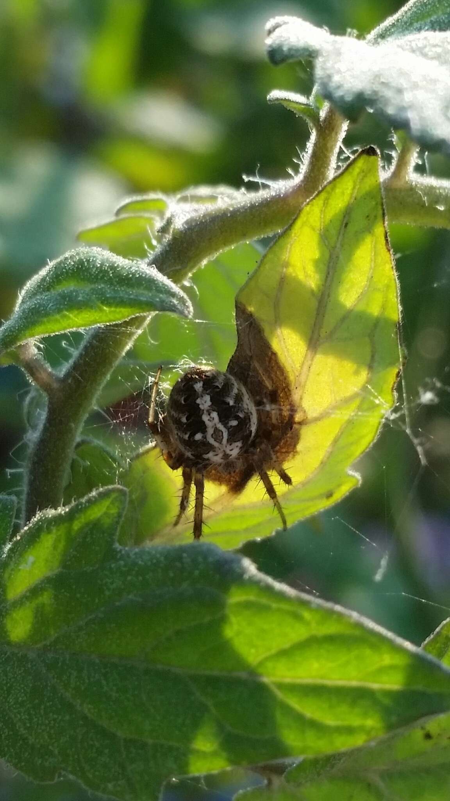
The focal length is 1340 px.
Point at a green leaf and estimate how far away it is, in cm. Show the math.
Location: (315, 355)
Endpoints: (229, 547), (376, 159)
Size in pixels = sqrt((376 - 229)**2 + (547 - 159)**2) = 415 px
Physical size ~ 3.5 cm
Depth = focal length * physical size / size in pixels = 1340 * 3.5 / 415 = 11.3 cm
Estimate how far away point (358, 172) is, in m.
0.10
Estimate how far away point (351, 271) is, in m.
0.11
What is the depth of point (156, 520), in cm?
12.3
